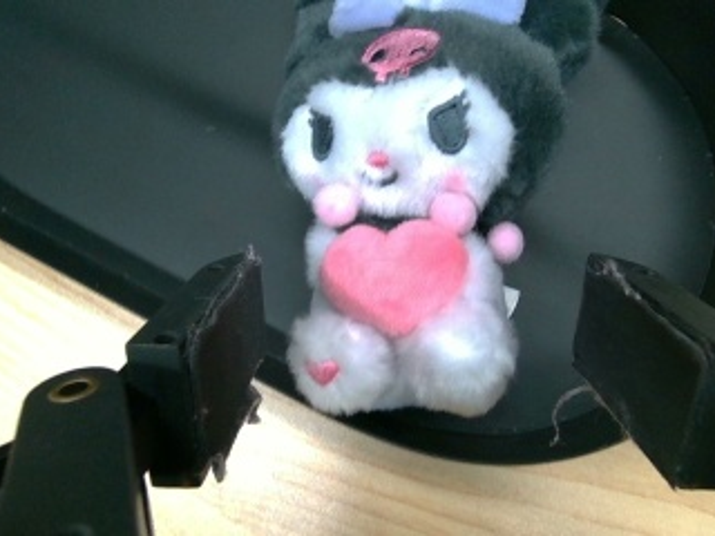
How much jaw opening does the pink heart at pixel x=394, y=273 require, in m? Approx. 0.028 m.
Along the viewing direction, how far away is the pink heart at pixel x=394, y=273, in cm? Approx. 9.9 cm.
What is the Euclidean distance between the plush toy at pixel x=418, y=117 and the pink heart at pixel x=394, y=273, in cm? Approx. 3.6 cm.
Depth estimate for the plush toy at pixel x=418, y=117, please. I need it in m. Approx. 0.107 m.
